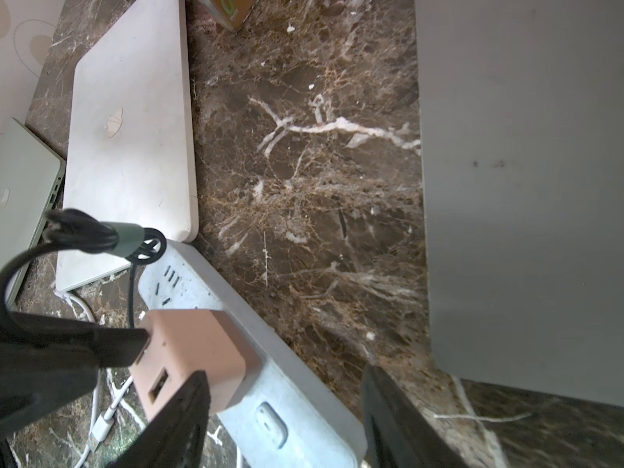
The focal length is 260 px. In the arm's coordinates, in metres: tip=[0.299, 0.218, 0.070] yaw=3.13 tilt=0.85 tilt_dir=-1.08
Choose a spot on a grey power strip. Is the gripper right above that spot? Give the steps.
Grey power strip: at (291, 426)
Spot straight below the gripper: (337, 356)
Gap right in the picture ≈ -0.012 m
Gap up in the picture ≈ -0.024 m
Picture right, in the arm's axes = (cos(yaw), sin(yaw)) = (cos(3.13), sin(3.13)) = (-1.000, 0.012)
Picture up, in the arm's axes = (-sin(yaw), cos(yaw)) = (-0.012, -1.000)
Move = gap right · picture right + gap up · picture up = -0.012 · (-1.000, 0.012) + (-0.024) · (-0.012, -1.000) = (0.012, 0.024) m
Target = tip + move = (0.299, 0.218) + (0.012, 0.024) = (0.311, 0.242) m
Length of the move = √(0.012² + 0.024²) = 0.027 m
Lined up (within 0.02 m)? 0.027 ≥ 0.02, so no
